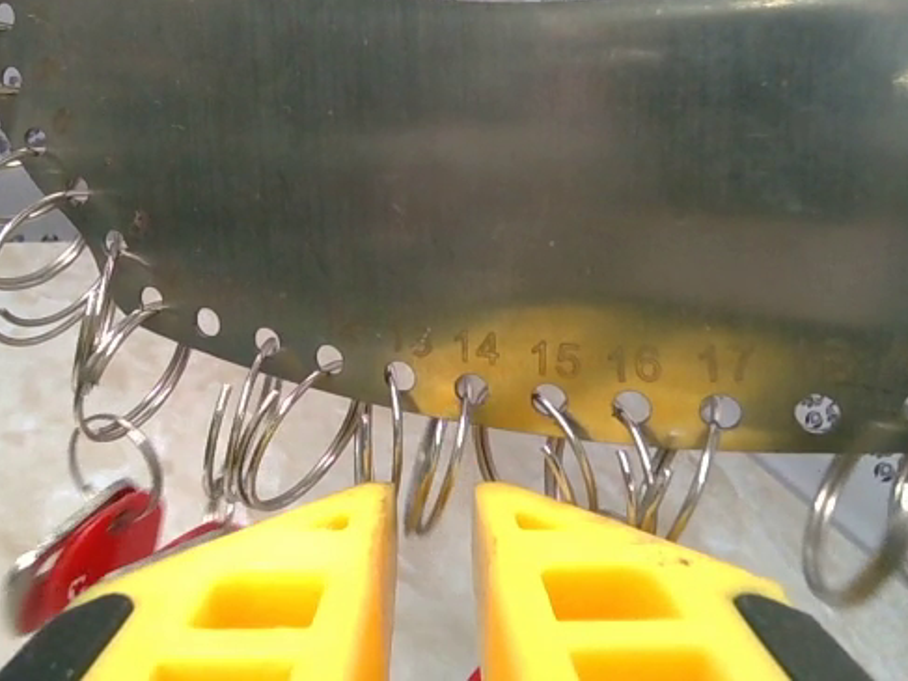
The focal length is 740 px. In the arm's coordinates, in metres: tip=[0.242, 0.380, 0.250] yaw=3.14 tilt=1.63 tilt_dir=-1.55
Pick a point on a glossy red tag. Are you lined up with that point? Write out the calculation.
Glossy red tag: pixel (79, 560)
Where the gripper would land, going straight down: (438, 518)
Offset right in the picture ~ -0.046 m
Offset up in the picture ~ 0.010 m, ignoring height (the point only appears below the landing spot because of the viewpoint)
Picture right, in the arm's axes = (cos(yaw), sin(yaw)) = (cos(3.14), sin(3.14)) = (-1.000, 0.002)
Picture up, in the arm's axes = (-sin(yaw), cos(yaw)) = (-0.002, -1.000)
Move = offset right * picture right + offset up * picture up = -0.046 * (-1.000, 0.002) + 0.010 * (-0.002, -1.000) = (0.046, -0.010) m
Goal = tip + move = (0.242, 0.380) + (0.046, -0.010) = (0.288, 0.370) m
Length of the move = sqrt(0.046**2 + (-0.010)**2) = 0.047 m
Lined up (within 0.02 m)? 0.047 >= 0.02, so no
